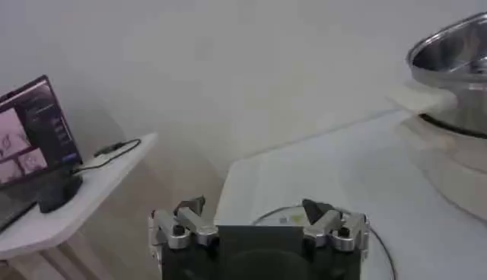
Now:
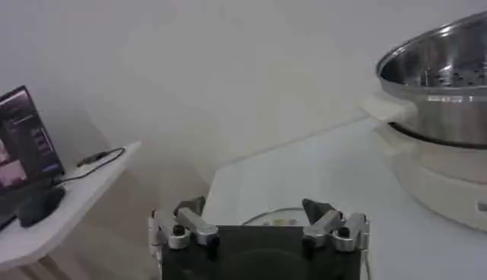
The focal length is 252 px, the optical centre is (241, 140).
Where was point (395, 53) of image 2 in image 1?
[429, 40]
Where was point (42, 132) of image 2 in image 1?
[61, 121]
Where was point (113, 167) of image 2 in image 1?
[129, 157]
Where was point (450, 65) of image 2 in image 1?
out of view
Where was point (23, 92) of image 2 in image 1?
[44, 82]
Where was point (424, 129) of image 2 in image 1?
[463, 121]
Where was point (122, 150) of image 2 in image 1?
[139, 141]
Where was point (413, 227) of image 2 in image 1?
[443, 228]
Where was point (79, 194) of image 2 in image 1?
[96, 183]
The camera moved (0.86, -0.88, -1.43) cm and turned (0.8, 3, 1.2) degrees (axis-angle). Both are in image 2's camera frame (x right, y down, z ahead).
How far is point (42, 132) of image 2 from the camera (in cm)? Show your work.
In image 1: (61, 121)
Lens distortion: small
With the camera's turn undone = (61, 121) rotated by (-0.8, -3, -1.2) degrees = (40, 128)
Parallax in y = 128 − 132 = -4 px, too small to triangulate
Estimated depth ≈ 67.9 cm
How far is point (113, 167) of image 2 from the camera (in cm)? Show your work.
In image 1: (129, 157)
Lens distortion: small
With the camera's turn undone = (129, 157) rotated by (-0.8, -3, -1.2) degrees = (113, 164)
Parallax in y = 164 − 167 = -3 px, too small to triangulate
Estimated depth ≈ 59.2 cm
